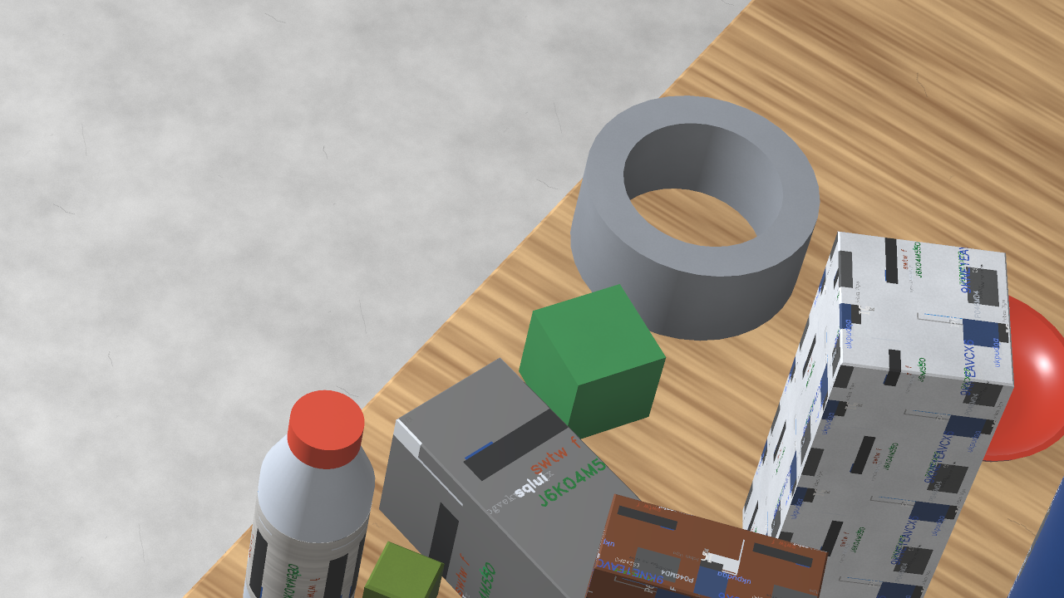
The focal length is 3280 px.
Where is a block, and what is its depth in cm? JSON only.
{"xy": [593, 361], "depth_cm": 146.4}
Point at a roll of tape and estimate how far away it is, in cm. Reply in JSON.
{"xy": [711, 165], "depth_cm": 158.1}
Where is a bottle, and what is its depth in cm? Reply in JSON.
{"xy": [312, 504], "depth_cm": 132.7}
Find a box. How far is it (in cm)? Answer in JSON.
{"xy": [887, 411], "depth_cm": 130.6}
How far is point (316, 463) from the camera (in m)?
1.314
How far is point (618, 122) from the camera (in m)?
1.553
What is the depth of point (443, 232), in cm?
262.5
